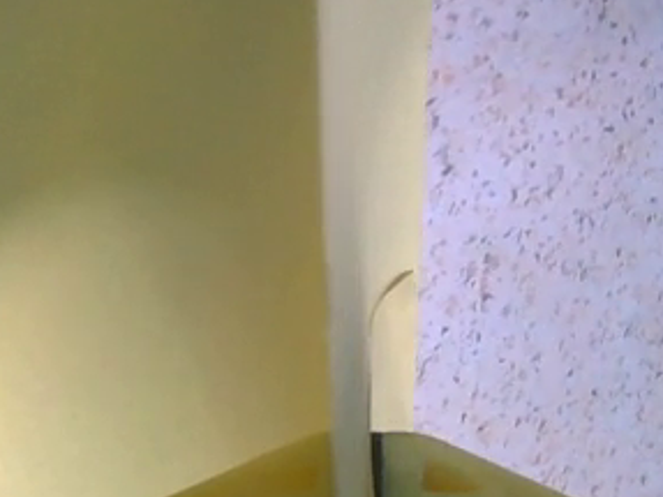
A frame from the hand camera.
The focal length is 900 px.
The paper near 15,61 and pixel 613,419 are 21 centimeters apart.
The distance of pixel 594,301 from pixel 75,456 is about 15 centimeters.
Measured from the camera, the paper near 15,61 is 11 centimeters away.
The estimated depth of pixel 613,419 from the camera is 27 centimeters.
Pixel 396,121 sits 17 centimeters from the camera.
